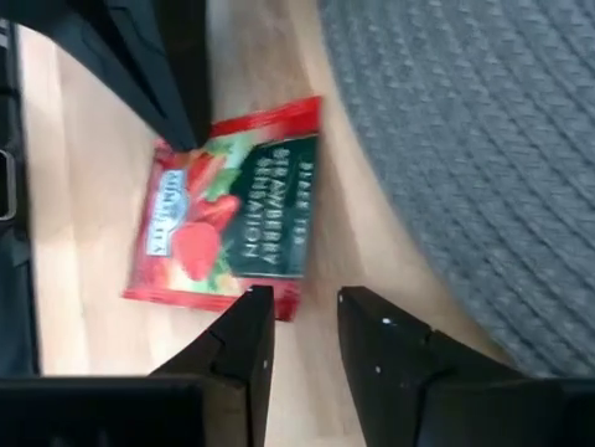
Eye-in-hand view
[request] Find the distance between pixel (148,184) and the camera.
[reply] 0.162 metres
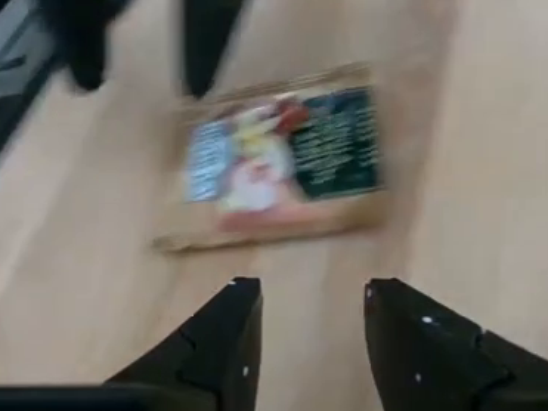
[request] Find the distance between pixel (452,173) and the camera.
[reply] 0.149 metres
